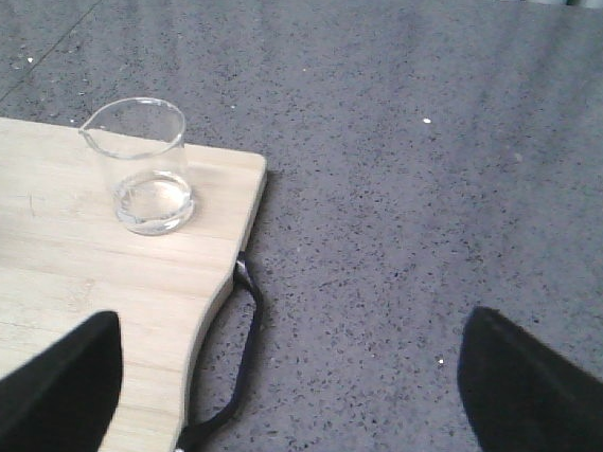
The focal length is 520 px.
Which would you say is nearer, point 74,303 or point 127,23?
point 74,303

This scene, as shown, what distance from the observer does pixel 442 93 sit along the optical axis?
1.416ft

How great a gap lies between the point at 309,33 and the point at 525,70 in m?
0.199

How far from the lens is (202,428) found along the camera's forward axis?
0.736 feet

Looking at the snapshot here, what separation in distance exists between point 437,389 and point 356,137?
197 mm

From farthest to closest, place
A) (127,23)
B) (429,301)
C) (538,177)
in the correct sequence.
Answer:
1. (127,23)
2. (538,177)
3. (429,301)

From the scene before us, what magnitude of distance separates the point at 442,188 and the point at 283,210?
0.360ft

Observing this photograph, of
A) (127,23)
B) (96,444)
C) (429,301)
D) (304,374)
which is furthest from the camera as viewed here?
(127,23)

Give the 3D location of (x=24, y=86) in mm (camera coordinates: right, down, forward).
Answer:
(-219, -111, 409)

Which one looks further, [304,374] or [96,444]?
[304,374]

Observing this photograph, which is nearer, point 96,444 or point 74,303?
point 96,444

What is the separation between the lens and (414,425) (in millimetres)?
243

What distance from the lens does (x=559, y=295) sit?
296mm

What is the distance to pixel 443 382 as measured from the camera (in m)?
0.257

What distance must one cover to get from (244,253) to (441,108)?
22.1cm

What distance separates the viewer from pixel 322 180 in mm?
352

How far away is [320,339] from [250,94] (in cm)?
22.7

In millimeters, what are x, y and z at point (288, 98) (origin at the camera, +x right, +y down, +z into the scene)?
(-10, -103, 416)

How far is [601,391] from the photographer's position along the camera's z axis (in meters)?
0.083

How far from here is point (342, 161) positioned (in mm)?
366

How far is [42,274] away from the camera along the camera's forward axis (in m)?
0.267

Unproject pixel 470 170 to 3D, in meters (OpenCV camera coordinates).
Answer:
(0.119, -0.039, 0.365)

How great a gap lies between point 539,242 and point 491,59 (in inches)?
8.81
